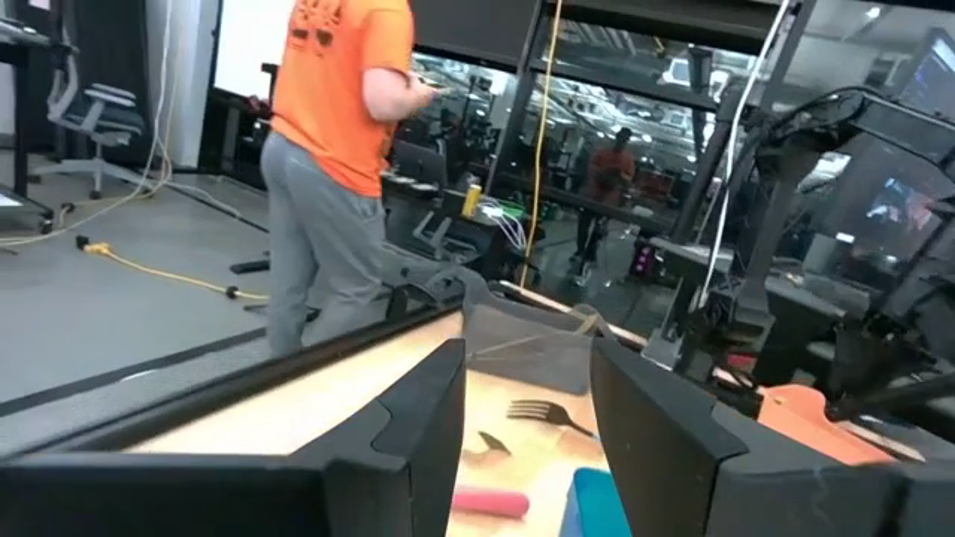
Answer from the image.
Distance of the blue bin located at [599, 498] from the gripper fingertips?
=> Roughly 10.3 inches
The fork located at [542, 410], left of the hand or right of it?
=> Right
Does pointing the jaws straight at the fork located at [542, 410] require an upward or a downward shift in the gripper camera image?
=> Down
Looking down the gripper's axis, how far ahead of the tips is the fork located at [542, 410]?
=> Roughly 13.9 inches
